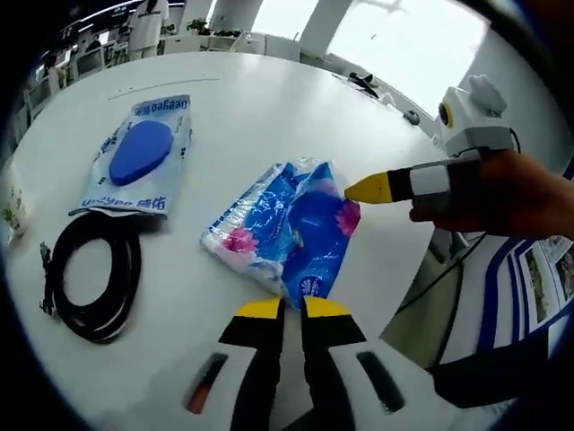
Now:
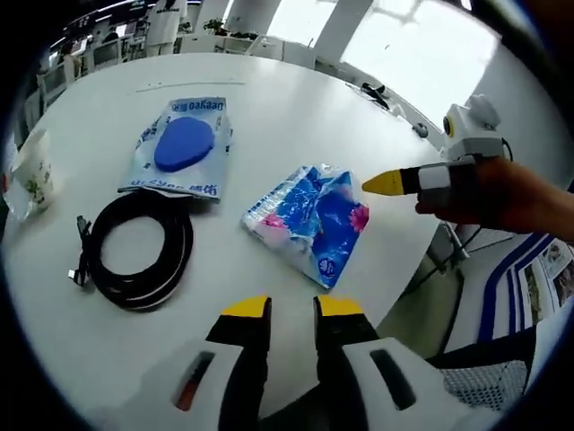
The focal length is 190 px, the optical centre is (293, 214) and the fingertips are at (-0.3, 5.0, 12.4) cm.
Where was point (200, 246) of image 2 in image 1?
[152, 270]
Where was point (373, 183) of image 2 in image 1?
[357, 189]
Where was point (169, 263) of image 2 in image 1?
[118, 292]
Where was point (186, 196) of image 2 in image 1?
[130, 214]
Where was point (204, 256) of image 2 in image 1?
[158, 282]
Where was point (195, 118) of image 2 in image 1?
[157, 120]
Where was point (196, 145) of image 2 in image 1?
[153, 152]
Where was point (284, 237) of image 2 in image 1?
[250, 262]
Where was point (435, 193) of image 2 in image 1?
[431, 198]
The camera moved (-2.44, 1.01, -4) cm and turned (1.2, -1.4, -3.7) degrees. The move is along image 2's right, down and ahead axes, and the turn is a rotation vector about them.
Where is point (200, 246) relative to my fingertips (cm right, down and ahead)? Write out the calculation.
In image 1: (152, 270)
Lens distortion: too large to triangulate
Depth by eye ≈ 14.5 cm
Right of the camera ≈ -7.9 cm
Down from the camera ≈ 2.7 cm
From the fingertips = (right, down, depth) - fingertips = (-7.9, 2.7, 14.5) - (-0.3, 5.0, 12.4) = (-7.6, -2.3, 2.1) cm
Would the fingertips close on that exact spot? no
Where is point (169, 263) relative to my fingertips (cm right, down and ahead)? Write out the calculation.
In image 1: (118, 292)
Lens distortion: too large to triangulate
Depth by eye ≈ 12.1 cm
Right of the camera ≈ -9.6 cm
Down from the camera ≈ 3.8 cm
From the fingertips = (right, down, depth) - fingertips = (-9.6, 3.8, 12.1) - (-0.3, 5.0, 12.4) = (-9.3, -1.2, -0.3) cm
Would the fingertips close on that exact spot? no
